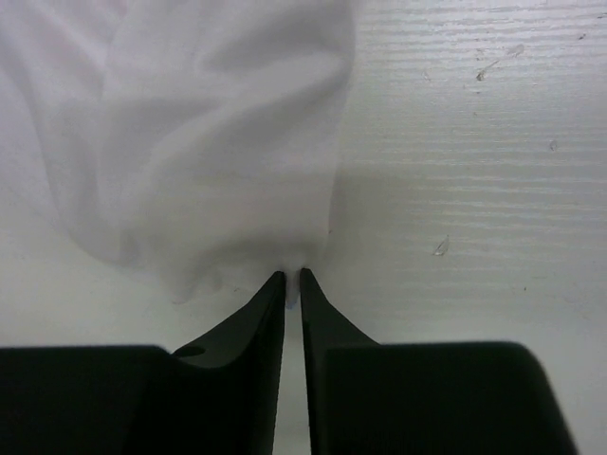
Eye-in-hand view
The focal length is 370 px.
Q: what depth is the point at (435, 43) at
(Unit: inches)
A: about 4.8 in
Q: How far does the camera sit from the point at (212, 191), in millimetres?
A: about 149 mm
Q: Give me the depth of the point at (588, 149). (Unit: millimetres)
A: about 121 mm
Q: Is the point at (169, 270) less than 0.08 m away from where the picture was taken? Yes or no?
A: no
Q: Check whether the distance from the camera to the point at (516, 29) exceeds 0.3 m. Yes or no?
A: no
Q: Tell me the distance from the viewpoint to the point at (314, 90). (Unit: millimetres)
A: about 131 mm
